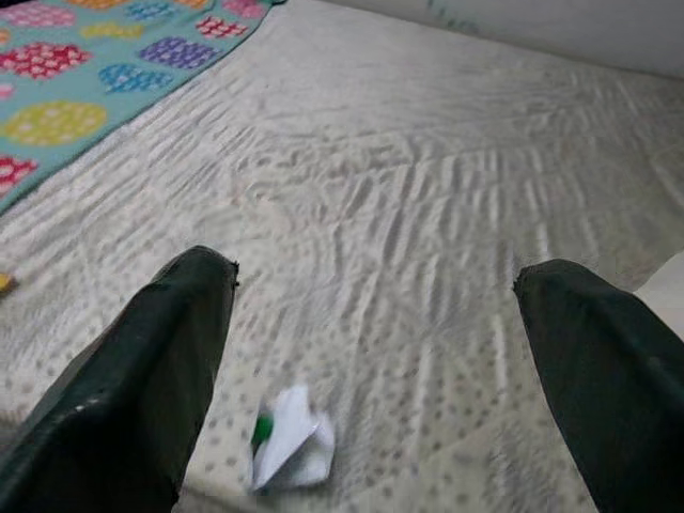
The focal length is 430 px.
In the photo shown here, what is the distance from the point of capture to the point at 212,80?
802 mm

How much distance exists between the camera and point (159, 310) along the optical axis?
0.068 m

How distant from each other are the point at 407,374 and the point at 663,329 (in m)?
0.359

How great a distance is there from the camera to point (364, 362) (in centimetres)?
41.3

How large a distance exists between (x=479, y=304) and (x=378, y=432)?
19.7cm

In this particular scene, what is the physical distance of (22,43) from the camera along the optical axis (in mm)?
800

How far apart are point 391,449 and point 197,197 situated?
1.254ft

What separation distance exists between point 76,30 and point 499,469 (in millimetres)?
1045

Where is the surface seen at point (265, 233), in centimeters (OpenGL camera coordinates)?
(-9.1, 2.4, -52.6)

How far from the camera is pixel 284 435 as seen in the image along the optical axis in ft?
1.062

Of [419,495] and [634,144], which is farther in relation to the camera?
[634,144]

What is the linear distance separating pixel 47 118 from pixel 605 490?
78.3 centimetres

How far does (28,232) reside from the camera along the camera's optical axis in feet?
1.576

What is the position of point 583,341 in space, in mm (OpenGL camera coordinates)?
(43, -15, -76)

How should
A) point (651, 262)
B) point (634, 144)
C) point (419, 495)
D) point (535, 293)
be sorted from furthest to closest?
1. point (634, 144)
2. point (651, 262)
3. point (419, 495)
4. point (535, 293)

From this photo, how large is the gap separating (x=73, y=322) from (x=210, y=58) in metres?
0.656

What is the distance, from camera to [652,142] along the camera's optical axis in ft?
2.859

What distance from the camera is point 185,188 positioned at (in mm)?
567

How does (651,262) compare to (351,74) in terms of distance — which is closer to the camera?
(651,262)

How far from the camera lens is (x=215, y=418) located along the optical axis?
1.175 ft

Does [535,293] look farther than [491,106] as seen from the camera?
No

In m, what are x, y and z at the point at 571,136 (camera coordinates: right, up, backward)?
(0.448, 0.228, -0.841)

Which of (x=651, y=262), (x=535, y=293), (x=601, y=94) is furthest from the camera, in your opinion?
(x=601, y=94)
